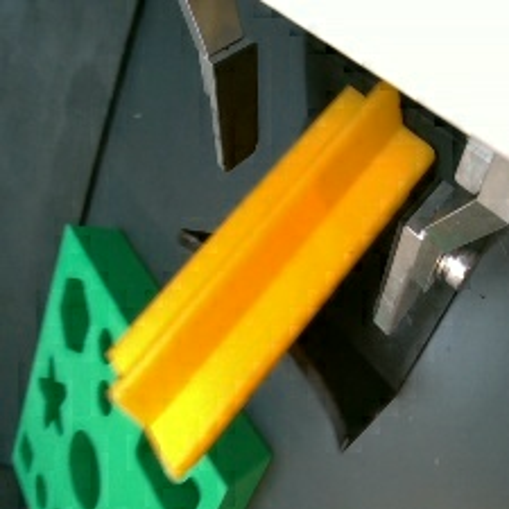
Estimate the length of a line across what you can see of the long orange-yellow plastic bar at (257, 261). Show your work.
Physical size ≈ 5.3 cm
Edge pixels: (220, 229), (316, 311)
Size in the image = √((316 − 220)² + (311 − 229)²) = 126 px
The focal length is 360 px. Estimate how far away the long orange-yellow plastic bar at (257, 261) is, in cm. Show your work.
Depth = focal length × physical size ÷ size in the image = 360 × 5.3 ÷ 126 = 15.1 cm
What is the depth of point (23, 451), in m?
0.38
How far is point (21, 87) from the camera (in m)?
0.33
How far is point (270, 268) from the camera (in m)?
0.15
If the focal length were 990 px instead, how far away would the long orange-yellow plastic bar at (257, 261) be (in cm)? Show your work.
Depth = focal length × physical size ÷ size in the image = 990 × 5.3 ÷ 126 = 41.6 cm
